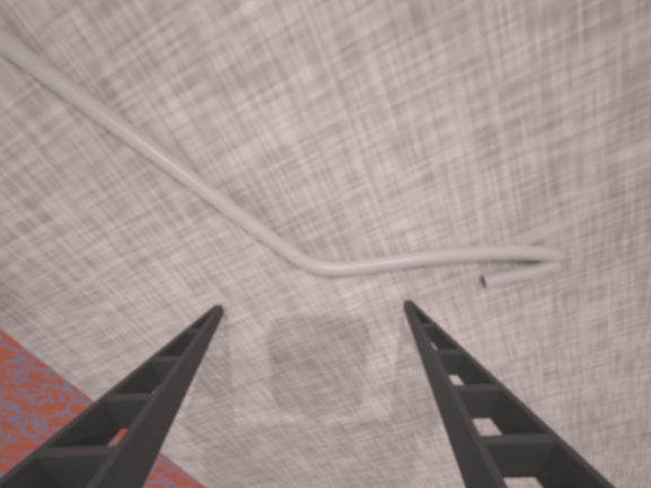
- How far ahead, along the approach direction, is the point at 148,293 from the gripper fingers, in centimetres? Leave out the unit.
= 0.6
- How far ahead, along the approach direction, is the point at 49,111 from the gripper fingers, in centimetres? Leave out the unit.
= 0.6
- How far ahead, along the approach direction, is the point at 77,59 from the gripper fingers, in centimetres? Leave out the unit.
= 0.6
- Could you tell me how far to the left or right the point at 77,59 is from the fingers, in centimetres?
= 8.3 left
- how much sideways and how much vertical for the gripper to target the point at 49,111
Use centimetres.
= 10.1 left, then 9.1 up
